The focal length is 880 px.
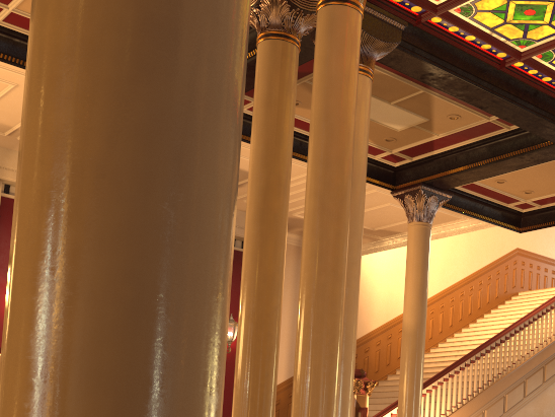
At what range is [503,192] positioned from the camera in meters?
13.9

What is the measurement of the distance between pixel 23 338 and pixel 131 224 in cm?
23

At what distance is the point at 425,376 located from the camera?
17892 millimetres

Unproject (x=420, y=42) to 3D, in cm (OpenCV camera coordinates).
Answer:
(141, -163, 922)

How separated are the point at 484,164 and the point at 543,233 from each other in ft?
38.3

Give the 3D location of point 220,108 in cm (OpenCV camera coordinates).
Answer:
(-9, -15, 152)

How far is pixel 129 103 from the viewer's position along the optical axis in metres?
1.44

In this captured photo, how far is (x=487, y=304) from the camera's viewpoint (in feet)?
69.4

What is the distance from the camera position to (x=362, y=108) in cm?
829

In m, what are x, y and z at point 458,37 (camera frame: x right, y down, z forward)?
(1.81, -1.71, 9.35)

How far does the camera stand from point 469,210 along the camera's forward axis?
14284 millimetres

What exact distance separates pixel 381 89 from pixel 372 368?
919 cm

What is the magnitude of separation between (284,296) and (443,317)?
14.8 feet

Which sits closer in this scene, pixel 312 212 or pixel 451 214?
pixel 312 212

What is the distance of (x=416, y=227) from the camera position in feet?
42.7

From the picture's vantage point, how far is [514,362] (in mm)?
15723

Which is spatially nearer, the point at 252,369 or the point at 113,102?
the point at 113,102

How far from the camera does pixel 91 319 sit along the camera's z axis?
1.35 meters

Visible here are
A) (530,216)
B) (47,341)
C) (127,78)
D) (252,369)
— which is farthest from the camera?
(530,216)

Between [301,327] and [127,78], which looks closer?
[127,78]

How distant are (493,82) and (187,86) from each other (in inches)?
345

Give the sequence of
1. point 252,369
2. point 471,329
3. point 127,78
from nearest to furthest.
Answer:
1. point 127,78
2. point 252,369
3. point 471,329

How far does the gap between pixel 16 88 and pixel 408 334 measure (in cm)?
601
